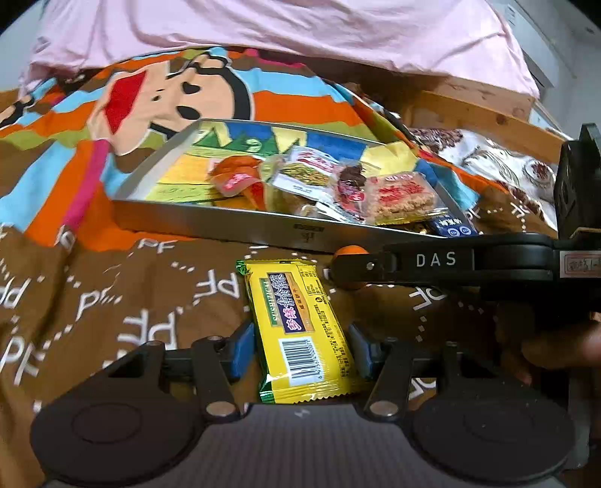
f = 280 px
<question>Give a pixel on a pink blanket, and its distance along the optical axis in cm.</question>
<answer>(x=282, y=33), 49.2 cm</answer>
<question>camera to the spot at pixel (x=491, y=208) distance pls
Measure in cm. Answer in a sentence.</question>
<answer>I'd say 28.6 cm.</answer>
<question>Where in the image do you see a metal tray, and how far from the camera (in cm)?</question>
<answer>(x=233, y=225), 21.4 cm</answer>
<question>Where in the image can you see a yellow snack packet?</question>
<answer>(x=300, y=326)</answer>
